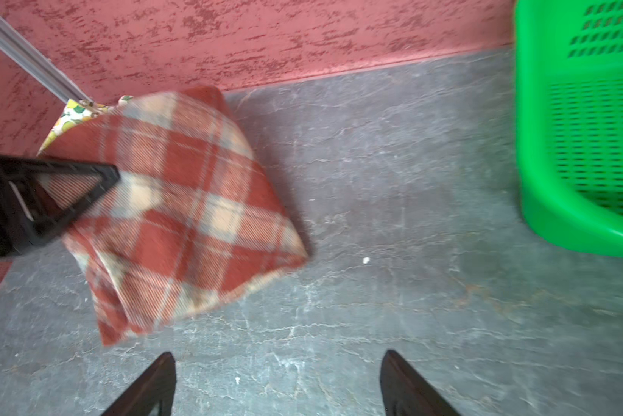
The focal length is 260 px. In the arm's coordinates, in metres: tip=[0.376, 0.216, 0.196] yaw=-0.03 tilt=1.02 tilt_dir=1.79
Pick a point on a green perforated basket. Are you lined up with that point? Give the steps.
Green perforated basket: at (559, 111)
Where the gripper would land if lowered vertically: (342, 370)
Offset right in the image: about 0.251 m
Offset up in the image: about 0.217 m
Image right, in the arm's axes = (cos(yaw), sin(yaw)) = (cos(-0.03), sin(-0.03)) = (1.000, -0.030)
Image up, in the arm's axes = (-sin(yaw), cos(yaw)) = (0.030, 1.000)
Move = offset right * image right + offset up * image up = 0.251 * (1.000, -0.030) + 0.217 * (0.030, 1.000) = (0.258, 0.209) m
New position = tip + move = (0.376, 0.216) + (0.258, 0.209) = (0.634, 0.425) m
Length of the move = sqrt(0.258^2 + 0.209^2) = 0.332 m
Lined up (within 0.02 m)? 0.332 >= 0.02, so no
